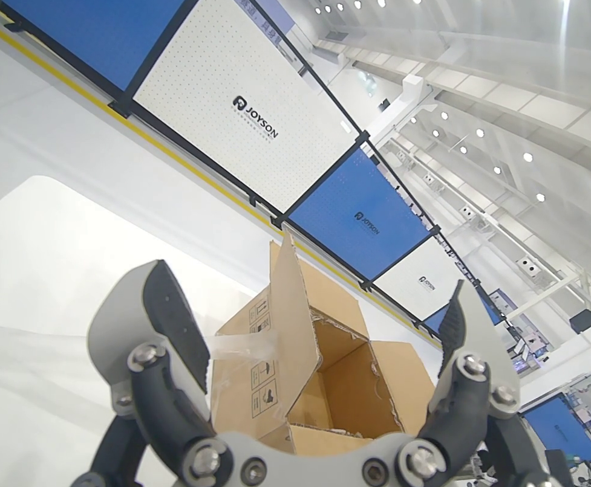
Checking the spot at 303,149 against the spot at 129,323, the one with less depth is the spot at 129,323.
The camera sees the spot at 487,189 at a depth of 6.73 m.
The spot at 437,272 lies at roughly 3.54 m from the camera.
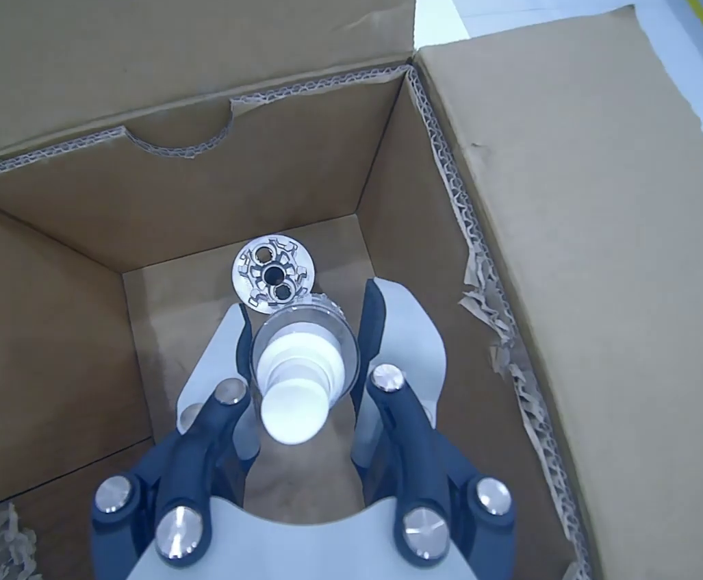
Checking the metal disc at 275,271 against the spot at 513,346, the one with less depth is the spot at 513,346.
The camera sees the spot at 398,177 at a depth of 0.20 m.
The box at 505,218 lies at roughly 0.15 m from the camera.
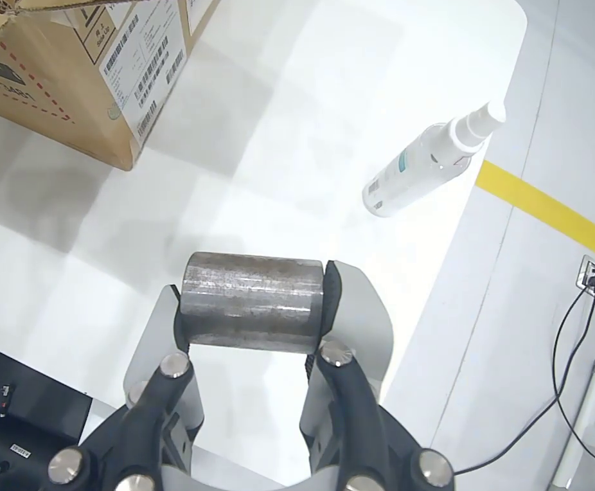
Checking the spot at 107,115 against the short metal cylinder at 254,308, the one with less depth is the short metal cylinder at 254,308.
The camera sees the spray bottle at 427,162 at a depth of 0.23 m.
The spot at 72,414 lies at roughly 0.52 m from the camera.
